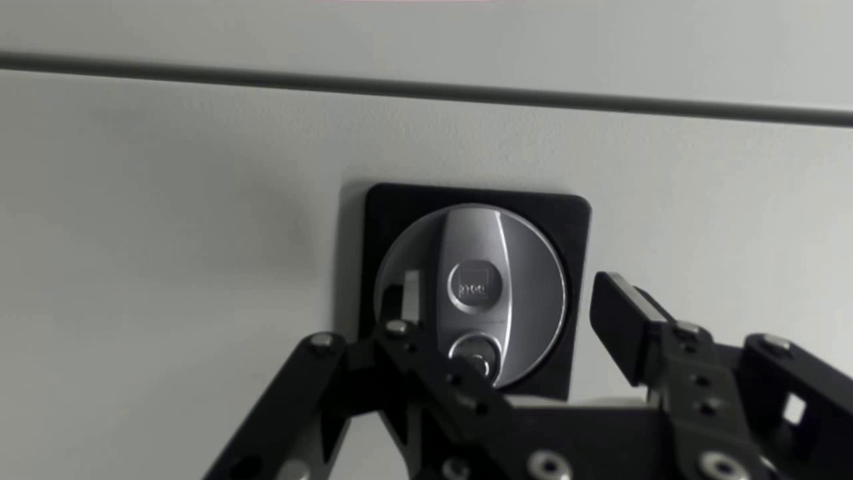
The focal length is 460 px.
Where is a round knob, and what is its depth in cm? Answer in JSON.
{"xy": [474, 283], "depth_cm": 16.7}
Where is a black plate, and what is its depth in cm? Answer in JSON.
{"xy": [567, 217], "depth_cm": 17.4}
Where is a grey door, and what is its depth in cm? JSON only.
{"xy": [700, 193], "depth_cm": 18.1}
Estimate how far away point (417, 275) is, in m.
0.17
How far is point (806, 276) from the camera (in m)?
0.19
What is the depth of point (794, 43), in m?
0.18
